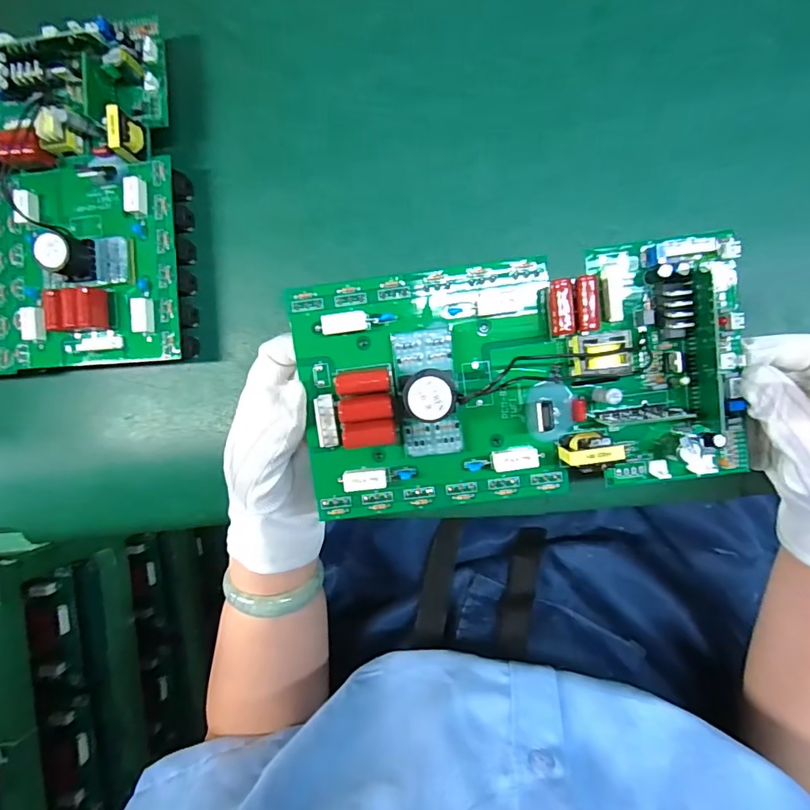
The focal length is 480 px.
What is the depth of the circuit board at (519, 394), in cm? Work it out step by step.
Opposite edges: (306, 417), (743, 358)
Actual size ≈ 22.2 cm
Size in the image = √((743 - 306)² + (417 - 358)²) = 441 px
Distance = focal length · actual size / size in the image = 480 · 22.2 / 441 = 24.2 cm
